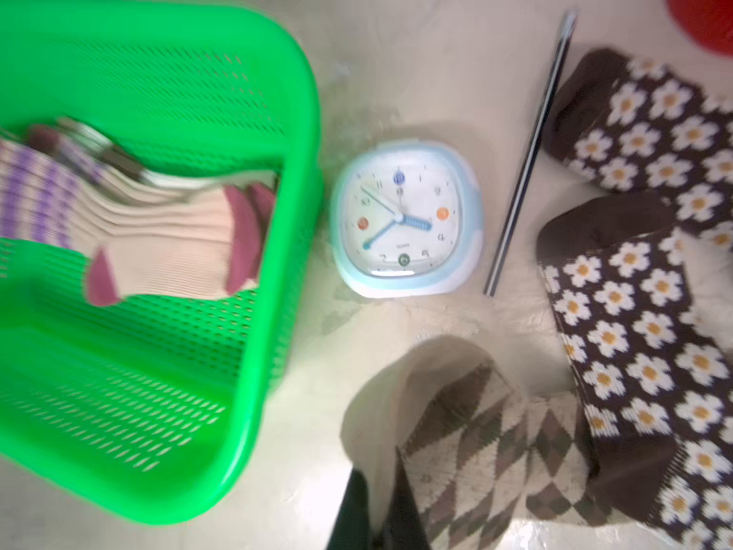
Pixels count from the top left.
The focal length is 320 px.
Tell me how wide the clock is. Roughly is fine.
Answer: 4 inches
